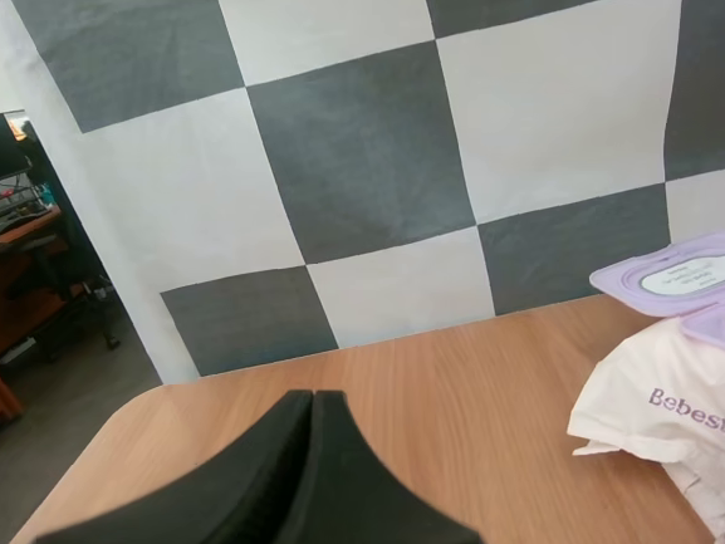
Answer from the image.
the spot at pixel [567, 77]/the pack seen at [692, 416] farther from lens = the spot at pixel [567, 77]
